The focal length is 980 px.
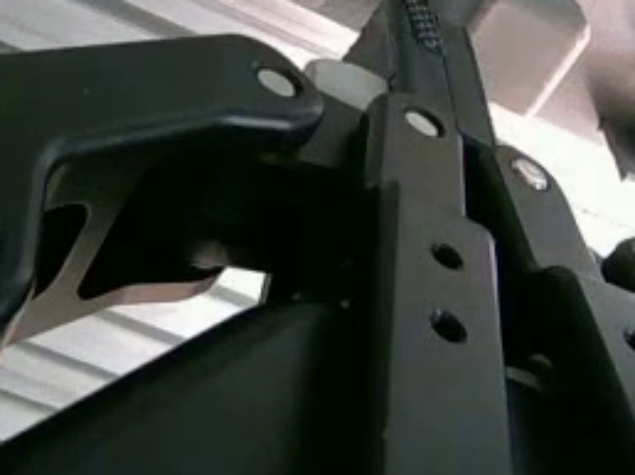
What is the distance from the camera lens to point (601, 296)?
10.2 centimetres

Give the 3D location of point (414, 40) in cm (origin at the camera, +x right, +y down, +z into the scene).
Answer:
(1.6, -3.1, 15.3)

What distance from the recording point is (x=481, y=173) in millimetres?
127

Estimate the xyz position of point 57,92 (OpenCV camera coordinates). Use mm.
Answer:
(-26, -14, 96)

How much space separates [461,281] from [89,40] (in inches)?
12.99

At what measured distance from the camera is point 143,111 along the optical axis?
0.324ft

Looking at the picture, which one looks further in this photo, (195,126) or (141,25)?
(141,25)

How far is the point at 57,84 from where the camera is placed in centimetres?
9.7

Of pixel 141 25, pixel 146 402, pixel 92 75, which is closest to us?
pixel 146 402

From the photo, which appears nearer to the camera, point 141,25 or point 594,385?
point 594,385

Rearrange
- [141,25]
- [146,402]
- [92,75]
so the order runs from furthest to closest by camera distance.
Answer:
[141,25] → [92,75] → [146,402]

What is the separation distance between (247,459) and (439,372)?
0.67 inches

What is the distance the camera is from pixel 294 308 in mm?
92

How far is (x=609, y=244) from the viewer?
1.455ft

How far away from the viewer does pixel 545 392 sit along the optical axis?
0.319ft

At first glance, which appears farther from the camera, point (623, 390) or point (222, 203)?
point (222, 203)

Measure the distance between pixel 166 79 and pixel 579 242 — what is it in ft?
0.175

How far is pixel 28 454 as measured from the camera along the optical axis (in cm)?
6.8

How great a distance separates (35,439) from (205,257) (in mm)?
49

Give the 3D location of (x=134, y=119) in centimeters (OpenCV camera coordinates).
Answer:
(-1.8, -1.2, 9.8)

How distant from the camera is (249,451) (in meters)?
0.076

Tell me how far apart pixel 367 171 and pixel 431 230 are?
0.014 meters
